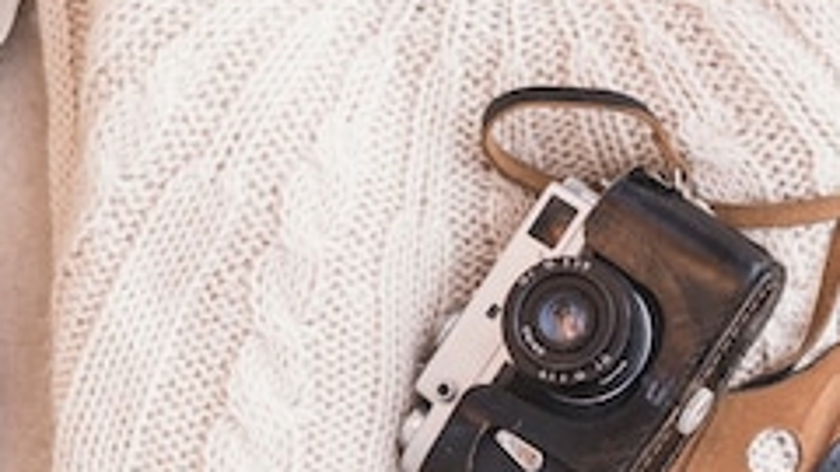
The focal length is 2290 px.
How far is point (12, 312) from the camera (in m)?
0.947
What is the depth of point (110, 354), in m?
0.870
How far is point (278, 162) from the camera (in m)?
0.873
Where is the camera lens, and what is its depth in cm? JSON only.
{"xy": [579, 330], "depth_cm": 80.5}
